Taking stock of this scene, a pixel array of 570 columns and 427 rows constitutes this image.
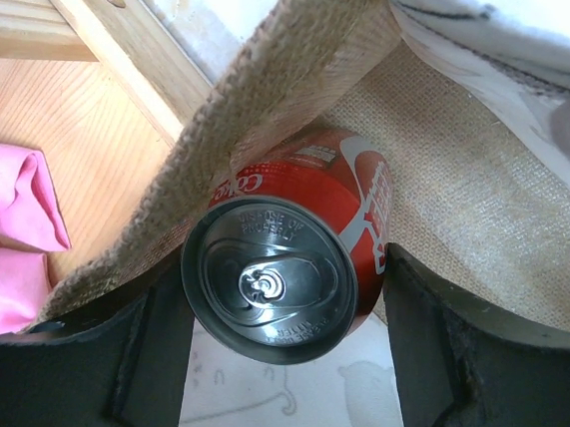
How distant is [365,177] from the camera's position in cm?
14.2

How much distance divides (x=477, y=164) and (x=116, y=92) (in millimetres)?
215

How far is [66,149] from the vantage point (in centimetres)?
27.4

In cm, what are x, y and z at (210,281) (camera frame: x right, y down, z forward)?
(-2.2, 2.0, 11.7)

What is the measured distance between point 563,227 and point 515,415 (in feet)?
0.509

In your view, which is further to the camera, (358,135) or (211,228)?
(358,135)

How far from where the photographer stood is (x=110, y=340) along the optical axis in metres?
0.074

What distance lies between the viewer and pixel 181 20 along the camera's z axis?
0.220m

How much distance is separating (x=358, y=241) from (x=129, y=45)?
14.9 cm

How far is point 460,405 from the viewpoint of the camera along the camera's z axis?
76mm

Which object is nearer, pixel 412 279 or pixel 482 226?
pixel 412 279

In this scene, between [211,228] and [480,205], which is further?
[480,205]

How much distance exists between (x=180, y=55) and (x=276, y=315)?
0.536ft

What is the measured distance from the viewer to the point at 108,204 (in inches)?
10.87

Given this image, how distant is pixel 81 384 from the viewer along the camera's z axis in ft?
0.207

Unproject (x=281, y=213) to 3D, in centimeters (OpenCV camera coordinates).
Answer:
(-0.1, 0.0, 10.5)

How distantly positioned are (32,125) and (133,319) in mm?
257

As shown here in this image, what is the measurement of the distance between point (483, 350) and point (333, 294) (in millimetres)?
47

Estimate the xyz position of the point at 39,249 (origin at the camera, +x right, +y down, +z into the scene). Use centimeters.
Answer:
(-19.5, 2.9, 31.0)

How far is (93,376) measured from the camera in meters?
0.066

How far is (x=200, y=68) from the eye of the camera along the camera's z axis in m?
0.224

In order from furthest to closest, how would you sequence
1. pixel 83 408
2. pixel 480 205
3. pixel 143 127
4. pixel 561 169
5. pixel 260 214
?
pixel 143 127 > pixel 480 205 > pixel 561 169 > pixel 260 214 > pixel 83 408

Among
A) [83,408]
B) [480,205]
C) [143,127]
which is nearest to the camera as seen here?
[83,408]
